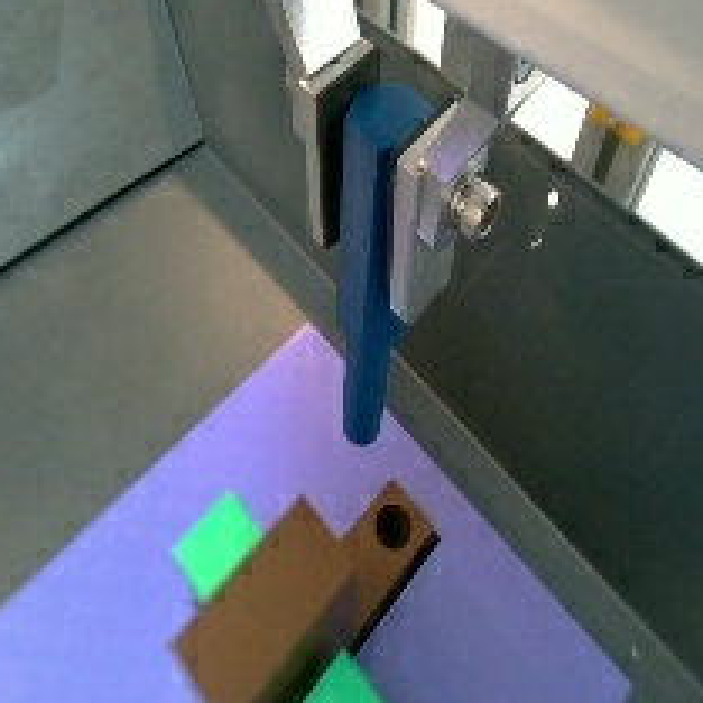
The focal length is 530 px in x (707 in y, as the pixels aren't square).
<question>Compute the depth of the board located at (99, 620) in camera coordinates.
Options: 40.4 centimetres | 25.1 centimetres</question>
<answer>25.1 centimetres</answer>
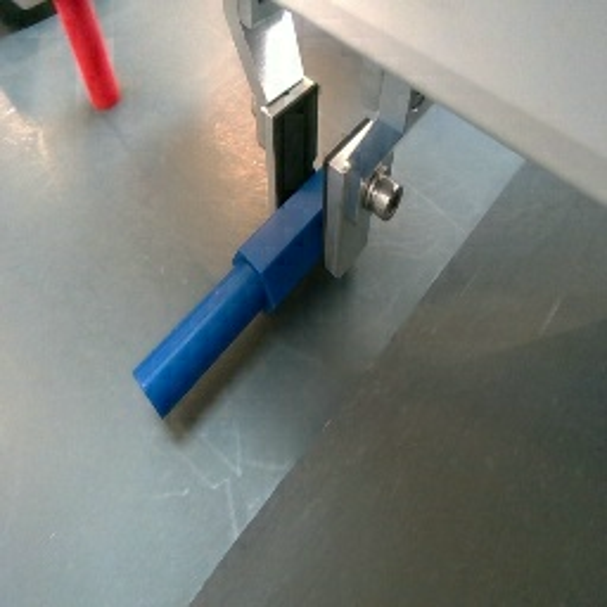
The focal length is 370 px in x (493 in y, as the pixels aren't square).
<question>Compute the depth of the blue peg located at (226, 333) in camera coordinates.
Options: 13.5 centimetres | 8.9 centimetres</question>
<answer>13.5 centimetres</answer>
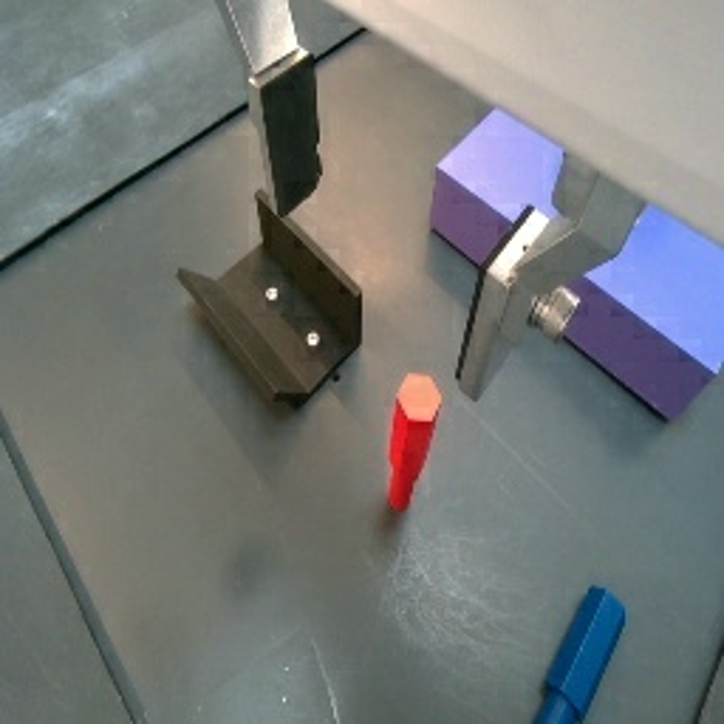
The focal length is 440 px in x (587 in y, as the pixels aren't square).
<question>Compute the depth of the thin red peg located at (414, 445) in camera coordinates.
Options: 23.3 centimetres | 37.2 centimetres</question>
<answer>23.3 centimetres</answer>
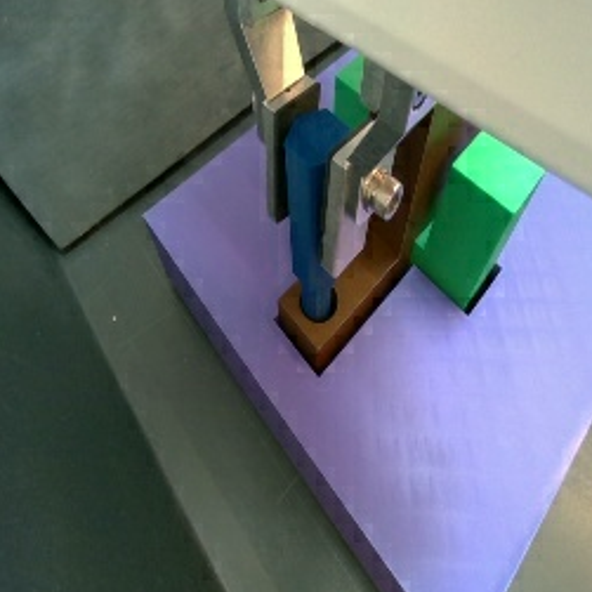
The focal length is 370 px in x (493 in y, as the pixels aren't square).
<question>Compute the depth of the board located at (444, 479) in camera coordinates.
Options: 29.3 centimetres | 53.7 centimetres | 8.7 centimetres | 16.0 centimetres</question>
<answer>16.0 centimetres</answer>
